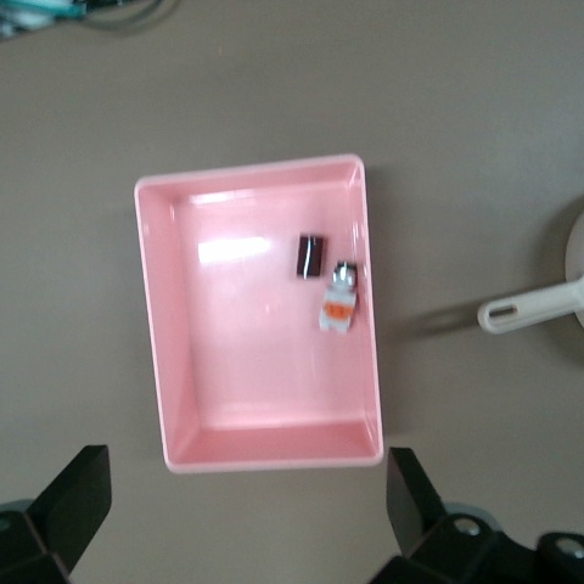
Q1. What's the distance from the claw tips to the dark brown-black block?
A: 23.8cm
B: 42.3cm
A1. B

Q2. I need to center on the large pink rectangular plastic bin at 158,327. Shift left or right?
A: left
B: right
A2. A

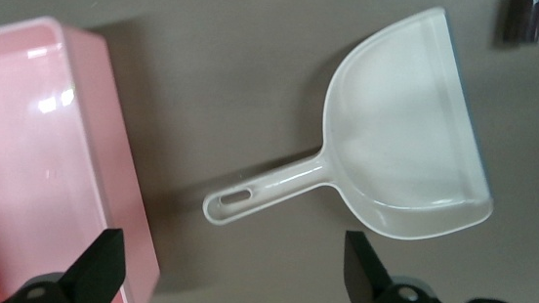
Q3. What's the distance from the claw tips to the dark block at 525,17?
A: 40.3cm
B: 79.6cm
A3. A

Q4. I need to center on the dustpan at 411,135. Shift left or right?
A: left
B: right
A4. B

